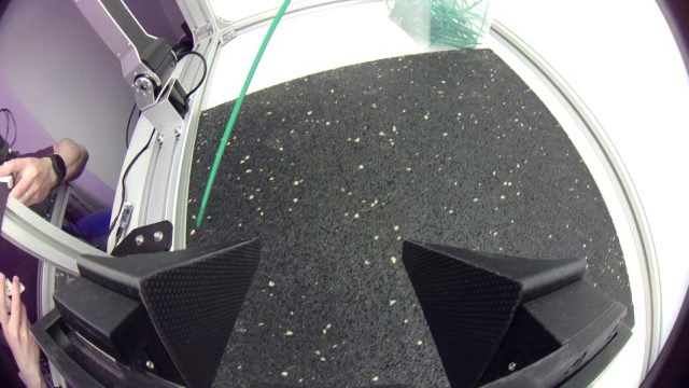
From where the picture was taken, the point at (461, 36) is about 0.363 metres away.
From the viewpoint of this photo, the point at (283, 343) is 0.195 metres away.
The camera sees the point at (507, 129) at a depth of 0.278 metres.
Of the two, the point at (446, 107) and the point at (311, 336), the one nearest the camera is the point at (311, 336).
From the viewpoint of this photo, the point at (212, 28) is 0.517 metres away.
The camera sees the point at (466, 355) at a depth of 0.061 metres.
